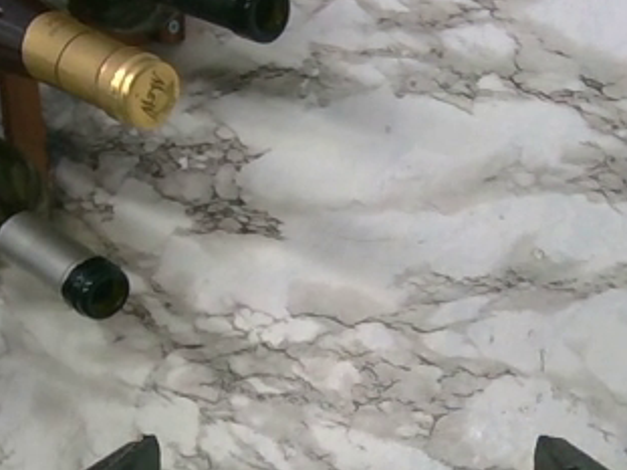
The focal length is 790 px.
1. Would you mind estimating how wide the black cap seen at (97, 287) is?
About 2.7 centimeters, judging by the image.
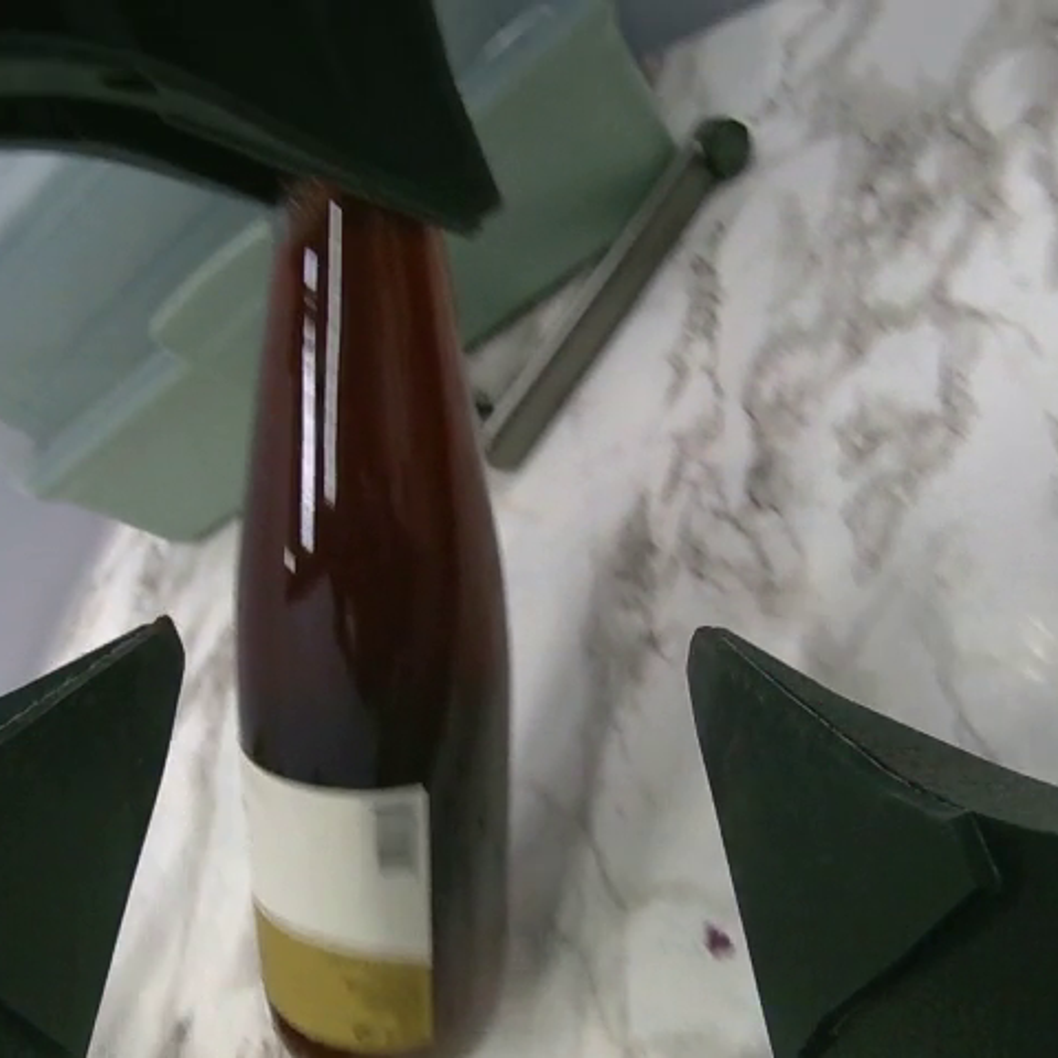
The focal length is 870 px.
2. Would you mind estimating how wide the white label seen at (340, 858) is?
About 4.8 centimeters, judging by the image.
